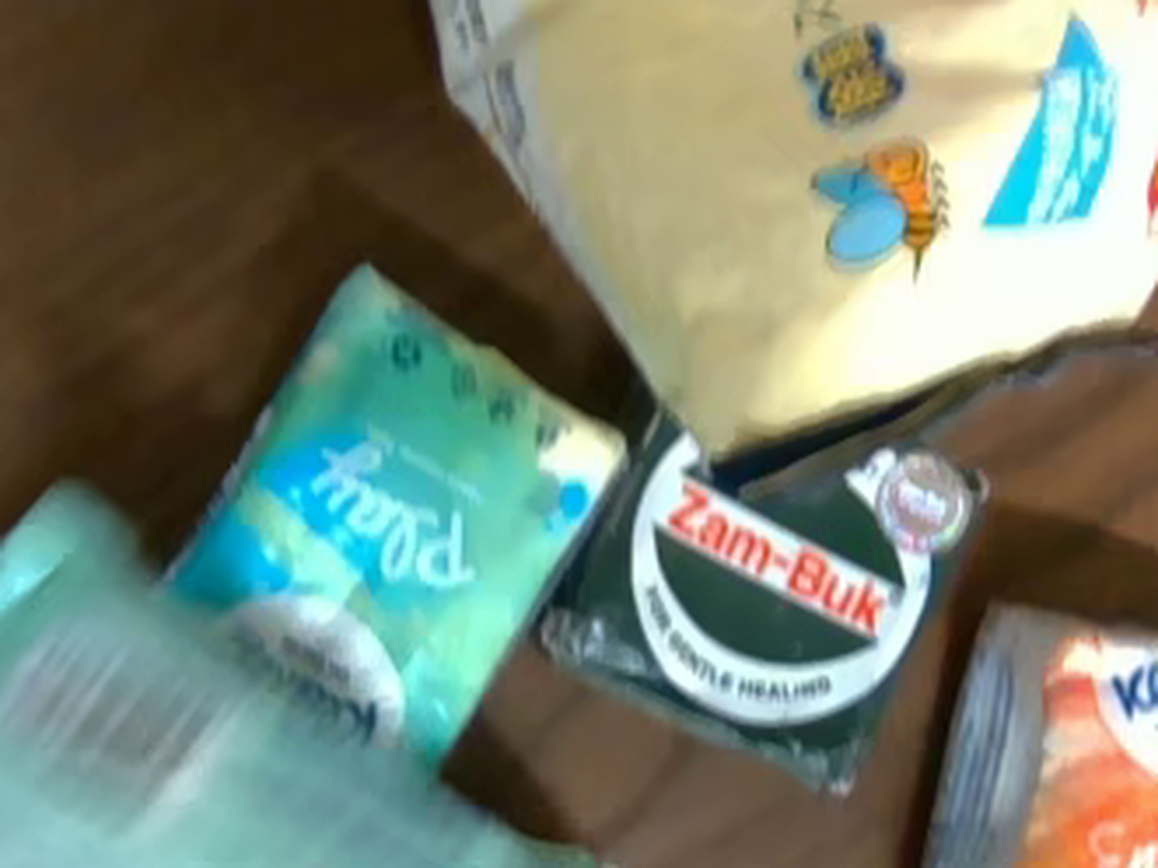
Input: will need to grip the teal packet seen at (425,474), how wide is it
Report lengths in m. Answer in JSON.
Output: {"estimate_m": 0.050}
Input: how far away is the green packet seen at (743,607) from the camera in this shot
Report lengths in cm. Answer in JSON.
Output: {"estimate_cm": 19.2}
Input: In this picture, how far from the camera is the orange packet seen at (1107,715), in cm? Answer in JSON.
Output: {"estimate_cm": 20.4}
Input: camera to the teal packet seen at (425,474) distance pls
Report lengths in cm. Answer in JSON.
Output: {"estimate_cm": 17.3}
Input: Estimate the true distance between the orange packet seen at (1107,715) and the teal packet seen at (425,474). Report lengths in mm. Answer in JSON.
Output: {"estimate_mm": 132}
